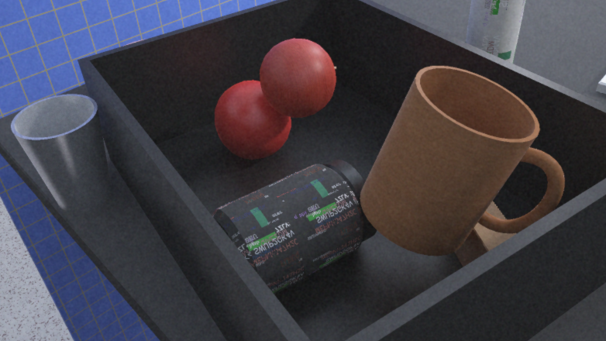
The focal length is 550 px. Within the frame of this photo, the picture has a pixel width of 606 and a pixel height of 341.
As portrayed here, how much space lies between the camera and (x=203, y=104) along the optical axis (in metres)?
0.611

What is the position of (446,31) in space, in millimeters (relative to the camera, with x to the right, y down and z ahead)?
(208, -201, 794)

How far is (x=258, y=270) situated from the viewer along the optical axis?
38.2 cm

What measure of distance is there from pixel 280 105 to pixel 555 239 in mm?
255

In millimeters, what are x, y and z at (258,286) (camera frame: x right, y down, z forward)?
(-24, 62, 292)

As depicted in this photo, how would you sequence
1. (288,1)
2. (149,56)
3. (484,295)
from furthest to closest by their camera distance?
(288,1)
(149,56)
(484,295)

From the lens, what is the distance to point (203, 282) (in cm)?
39.7

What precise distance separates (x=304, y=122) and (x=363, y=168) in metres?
0.106

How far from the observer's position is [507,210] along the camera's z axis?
1.627 feet

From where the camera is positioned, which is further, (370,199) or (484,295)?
(370,199)

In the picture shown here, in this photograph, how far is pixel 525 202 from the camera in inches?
19.79

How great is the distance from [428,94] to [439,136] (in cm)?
6.9

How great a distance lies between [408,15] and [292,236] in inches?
22.04

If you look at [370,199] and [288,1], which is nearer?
[370,199]

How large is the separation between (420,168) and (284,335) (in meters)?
0.143

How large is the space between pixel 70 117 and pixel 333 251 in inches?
11.55

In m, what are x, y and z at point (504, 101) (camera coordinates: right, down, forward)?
(0.140, -0.048, 0.384)

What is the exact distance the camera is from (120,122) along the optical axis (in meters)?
0.441

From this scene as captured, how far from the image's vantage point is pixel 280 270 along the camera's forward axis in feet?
1.287

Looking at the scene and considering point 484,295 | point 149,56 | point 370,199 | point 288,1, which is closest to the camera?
point 484,295

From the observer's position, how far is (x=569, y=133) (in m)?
0.436

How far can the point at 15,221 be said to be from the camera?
0.825 meters
